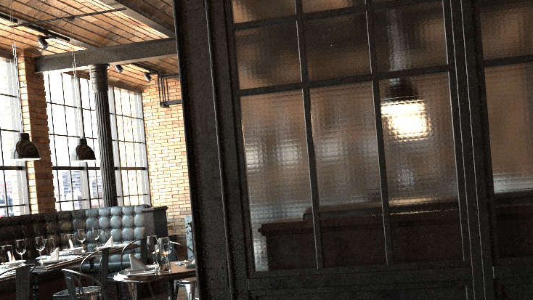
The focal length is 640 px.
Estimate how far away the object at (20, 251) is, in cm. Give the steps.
Edges: (22, 238), (23, 263)
Physical size ~ 23.8 cm
Size in the image = sqrt((23 - 22)**2 + (263 - 238)**2) = 25 px
Distance = focal length * physical size / size in the image = 640 * 23.8 / 25 = 609.3 cm
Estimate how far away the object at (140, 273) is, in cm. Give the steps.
Edges: (127, 273), (156, 272)
Physical size ~ 21.7 cm
Size in the image = sqrt((156 - 127)**2 + (273 - 272)**2) = 29 px
Distance = focal length * physical size / size in the image = 640 * 21.7 / 29 = 478.9 cm
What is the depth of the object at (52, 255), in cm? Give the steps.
Edges: (40, 263), (59, 251)
Physical size ~ 22.2 cm
Size in the image = sqrt((59 - 40)**2 + (263 - 251)**2) = 22 px
Distance = focal length * physical size / size in the image = 640 * 22.2 / 22 = 645.8 cm
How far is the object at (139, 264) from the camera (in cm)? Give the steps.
Edges: (129, 256), (154, 269)
Physical size ~ 21.9 cm
Size in the image = sqrt((154 - 129)**2 + (269 - 256)**2) = 28 px
Distance = focal length * physical size / size in the image = 640 * 21.9 / 28 = 500.6 cm
